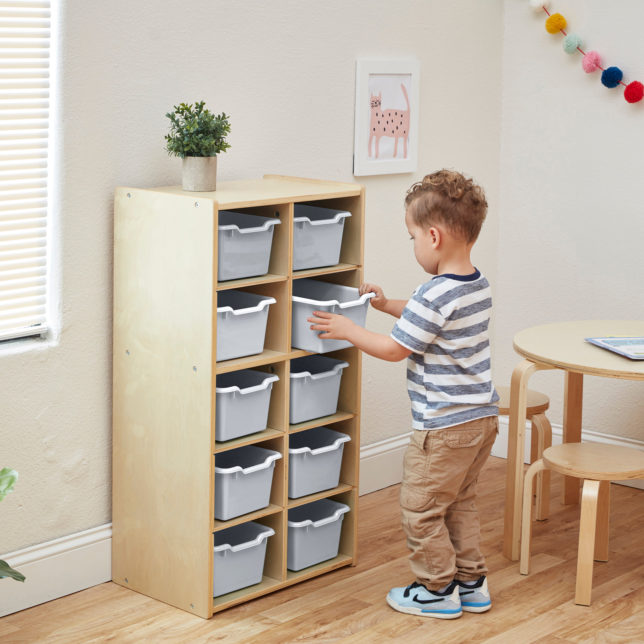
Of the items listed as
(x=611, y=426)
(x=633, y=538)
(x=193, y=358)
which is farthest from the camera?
(x=611, y=426)

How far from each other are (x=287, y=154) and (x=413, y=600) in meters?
1.39

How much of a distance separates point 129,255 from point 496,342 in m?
1.87

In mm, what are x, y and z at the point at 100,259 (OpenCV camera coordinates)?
(-579, -164, 2546)

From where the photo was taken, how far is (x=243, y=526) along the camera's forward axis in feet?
8.79

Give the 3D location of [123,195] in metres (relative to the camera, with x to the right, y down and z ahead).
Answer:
(-0.51, -0.32, 2.50)

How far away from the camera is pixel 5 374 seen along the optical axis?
2383mm

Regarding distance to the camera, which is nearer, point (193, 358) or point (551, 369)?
point (193, 358)

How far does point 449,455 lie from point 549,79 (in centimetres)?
181

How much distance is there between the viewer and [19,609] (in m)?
2.48

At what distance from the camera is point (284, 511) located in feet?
8.50

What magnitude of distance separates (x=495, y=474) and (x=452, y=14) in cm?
168

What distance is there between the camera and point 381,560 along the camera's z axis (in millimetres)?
2851

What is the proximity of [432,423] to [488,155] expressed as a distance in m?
1.67

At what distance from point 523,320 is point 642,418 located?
588mm

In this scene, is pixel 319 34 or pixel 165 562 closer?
pixel 165 562

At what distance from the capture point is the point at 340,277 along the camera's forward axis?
2718mm

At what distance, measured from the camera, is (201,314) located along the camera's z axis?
7.63 feet

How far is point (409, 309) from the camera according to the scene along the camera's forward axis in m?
2.35

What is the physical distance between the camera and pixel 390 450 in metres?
3.52

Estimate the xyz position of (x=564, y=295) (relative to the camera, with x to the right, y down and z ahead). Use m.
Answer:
(0.91, -0.10, 3.69)

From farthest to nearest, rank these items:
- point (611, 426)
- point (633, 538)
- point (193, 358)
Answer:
point (611, 426) > point (633, 538) > point (193, 358)
